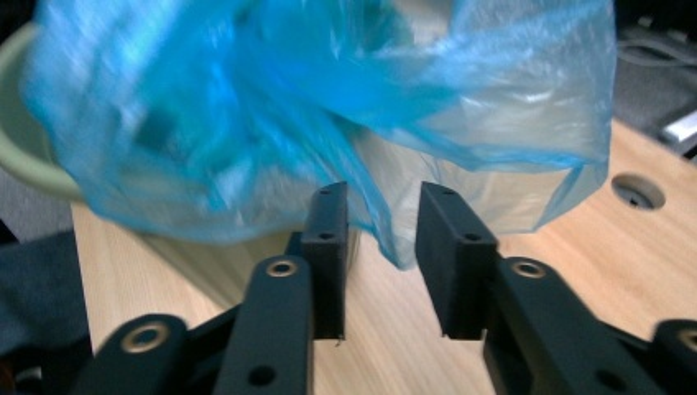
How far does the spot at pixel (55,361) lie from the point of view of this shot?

Roughly 30.8 centimetres.

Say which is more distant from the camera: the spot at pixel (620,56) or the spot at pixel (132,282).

The spot at pixel (620,56).

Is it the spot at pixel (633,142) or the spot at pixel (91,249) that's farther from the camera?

The spot at pixel (633,142).

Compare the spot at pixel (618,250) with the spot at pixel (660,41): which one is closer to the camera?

The spot at pixel (618,250).

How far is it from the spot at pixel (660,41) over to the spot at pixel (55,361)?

Roughly 234.3 centimetres.

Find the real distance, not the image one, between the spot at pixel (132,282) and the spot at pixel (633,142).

Roughly 55.7 centimetres.

